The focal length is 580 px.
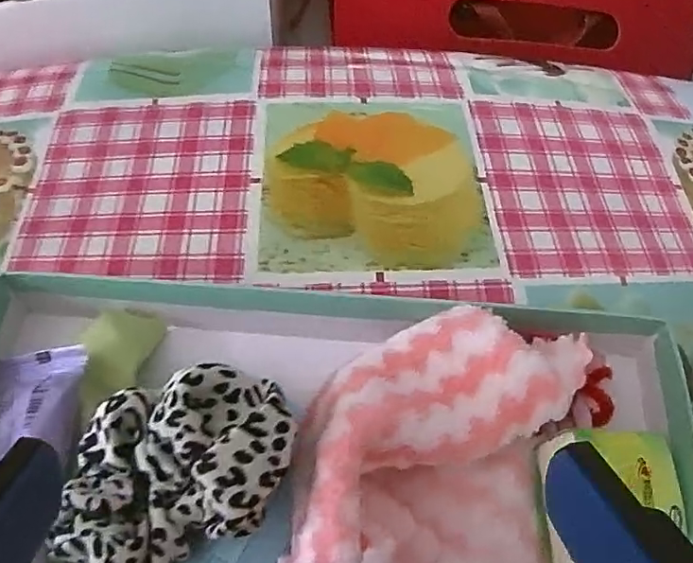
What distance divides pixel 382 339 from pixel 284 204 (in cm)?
8.8

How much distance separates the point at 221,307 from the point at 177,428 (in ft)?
0.257

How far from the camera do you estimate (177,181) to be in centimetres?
28.8

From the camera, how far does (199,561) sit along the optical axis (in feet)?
0.552

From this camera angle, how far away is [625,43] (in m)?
0.423

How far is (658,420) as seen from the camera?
21.4 cm

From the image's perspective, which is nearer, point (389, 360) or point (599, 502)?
point (599, 502)

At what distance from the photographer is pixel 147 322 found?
0.232 meters

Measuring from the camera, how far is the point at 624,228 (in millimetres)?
283

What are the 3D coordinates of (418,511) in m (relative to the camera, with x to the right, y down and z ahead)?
(0.023, 0.072, 0.171)

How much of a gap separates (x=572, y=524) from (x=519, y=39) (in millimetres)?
412

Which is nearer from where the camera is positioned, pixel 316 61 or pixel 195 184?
pixel 195 184

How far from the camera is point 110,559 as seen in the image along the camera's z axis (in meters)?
0.149

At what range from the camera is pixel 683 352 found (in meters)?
0.245

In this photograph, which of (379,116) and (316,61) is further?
(316,61)

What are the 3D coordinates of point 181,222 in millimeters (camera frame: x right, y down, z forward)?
(-79, -28, 274)

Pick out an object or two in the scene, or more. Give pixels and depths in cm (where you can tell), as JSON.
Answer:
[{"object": "black-and-white leopard-print fabric scrunchie", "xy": [184, 466], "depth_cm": 16.6}, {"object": "small green tissue pack", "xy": [633, 471]}]

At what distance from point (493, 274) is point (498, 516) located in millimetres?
122
